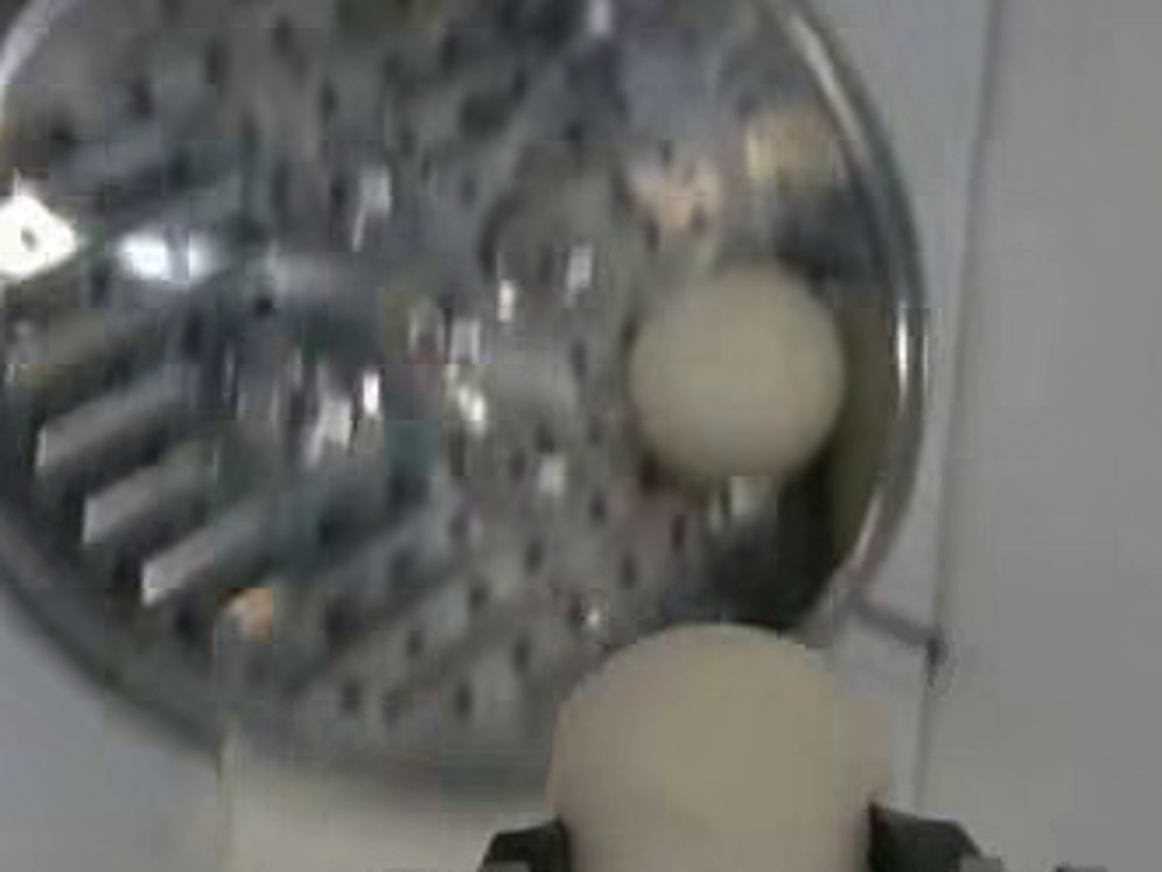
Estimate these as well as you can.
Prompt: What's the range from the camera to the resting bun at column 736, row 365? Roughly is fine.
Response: 39 centimetres

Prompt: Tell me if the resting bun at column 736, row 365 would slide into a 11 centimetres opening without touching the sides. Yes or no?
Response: Yes

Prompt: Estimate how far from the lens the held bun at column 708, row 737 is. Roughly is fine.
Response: 23 centimetres

